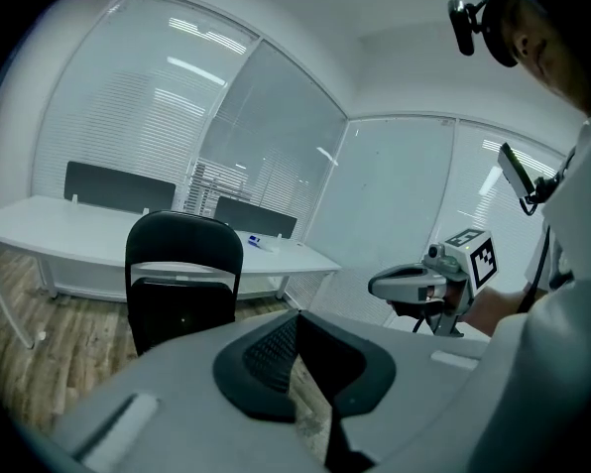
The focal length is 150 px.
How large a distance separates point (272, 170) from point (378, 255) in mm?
1208

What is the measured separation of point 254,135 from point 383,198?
4.045 feet

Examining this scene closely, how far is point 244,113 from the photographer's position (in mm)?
959

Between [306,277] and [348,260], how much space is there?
1.810ft

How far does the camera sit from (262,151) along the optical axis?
1180mm

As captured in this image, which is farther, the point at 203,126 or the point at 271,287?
the point at 271,287

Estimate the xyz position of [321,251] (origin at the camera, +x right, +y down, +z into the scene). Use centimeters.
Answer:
(28.6, 16.2, 160.2)

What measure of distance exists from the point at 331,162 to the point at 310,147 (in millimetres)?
335

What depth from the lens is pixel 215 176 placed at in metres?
1.015

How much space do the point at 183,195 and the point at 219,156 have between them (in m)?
0.397

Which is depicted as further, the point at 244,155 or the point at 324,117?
the point at 324,117

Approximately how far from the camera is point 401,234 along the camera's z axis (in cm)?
105.3

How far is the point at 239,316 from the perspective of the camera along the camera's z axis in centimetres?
131.5

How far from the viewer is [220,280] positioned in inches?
26.64

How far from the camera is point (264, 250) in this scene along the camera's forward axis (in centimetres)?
109.8

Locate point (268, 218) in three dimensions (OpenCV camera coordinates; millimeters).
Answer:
(-261, -172, 1407)

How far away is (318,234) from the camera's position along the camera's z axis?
166.5cm

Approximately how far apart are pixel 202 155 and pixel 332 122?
153.6 centimetres

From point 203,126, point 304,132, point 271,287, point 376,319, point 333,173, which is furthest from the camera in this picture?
point 271,287

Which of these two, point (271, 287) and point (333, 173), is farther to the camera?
point (271, 287)

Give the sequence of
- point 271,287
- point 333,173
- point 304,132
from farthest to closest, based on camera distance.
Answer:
point 271,287 → point 333,173 → point 304,132

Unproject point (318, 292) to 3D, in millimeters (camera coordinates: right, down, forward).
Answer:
(231, 551, 1412)

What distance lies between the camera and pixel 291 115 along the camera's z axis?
3.952ft
